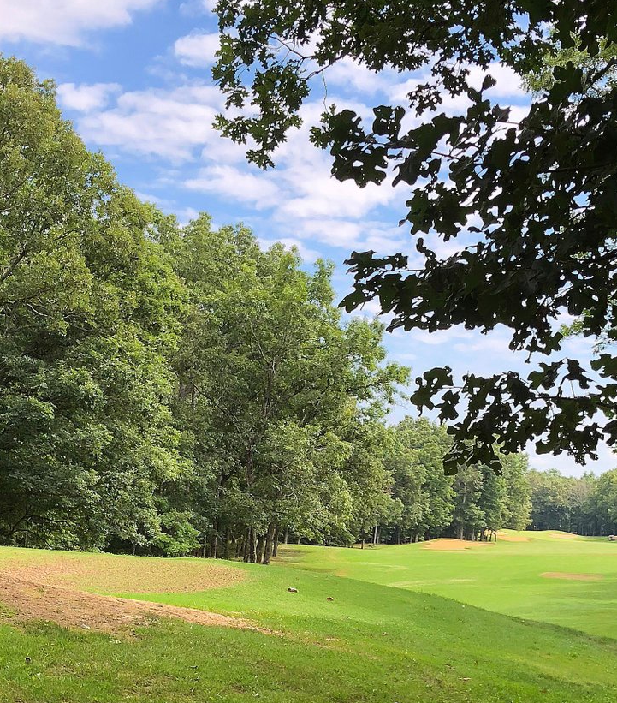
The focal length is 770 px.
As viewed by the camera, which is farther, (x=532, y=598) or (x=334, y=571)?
(x=334, y=571)

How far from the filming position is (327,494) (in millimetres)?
31669

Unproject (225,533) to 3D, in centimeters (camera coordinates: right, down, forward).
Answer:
(-410, 900, 3798)

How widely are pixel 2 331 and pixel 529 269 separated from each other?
26.6m

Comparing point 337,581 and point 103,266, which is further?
point 103,266

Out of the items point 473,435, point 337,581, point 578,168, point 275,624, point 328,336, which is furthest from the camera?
point 328,336

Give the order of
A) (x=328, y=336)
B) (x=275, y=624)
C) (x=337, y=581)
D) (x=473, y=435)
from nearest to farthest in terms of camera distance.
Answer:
(x=473, y=435) → (x=275, y=624) → (x=337, y=581) → (x=328, y=336)

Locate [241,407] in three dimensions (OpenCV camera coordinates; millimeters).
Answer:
(-2975, 2504, 34402)

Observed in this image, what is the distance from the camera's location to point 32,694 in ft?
26.6

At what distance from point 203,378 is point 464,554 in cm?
2672

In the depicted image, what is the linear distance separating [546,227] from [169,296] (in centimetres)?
2792

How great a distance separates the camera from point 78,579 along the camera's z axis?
17274mm

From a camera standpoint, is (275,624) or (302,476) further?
(302,476)

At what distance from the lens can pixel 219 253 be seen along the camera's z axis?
4169 centimetres

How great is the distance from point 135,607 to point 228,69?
33.3 feet

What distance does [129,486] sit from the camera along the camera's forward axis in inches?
1077

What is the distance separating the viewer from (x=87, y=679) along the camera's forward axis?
8.93 m

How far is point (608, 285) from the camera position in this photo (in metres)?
4.04

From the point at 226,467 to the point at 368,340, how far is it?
28.1 ft

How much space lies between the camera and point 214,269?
39.8 m

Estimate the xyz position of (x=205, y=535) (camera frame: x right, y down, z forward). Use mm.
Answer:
(-5078, 9142, 38078)

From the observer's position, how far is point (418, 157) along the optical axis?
3.68 meters

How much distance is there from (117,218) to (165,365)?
5804mm
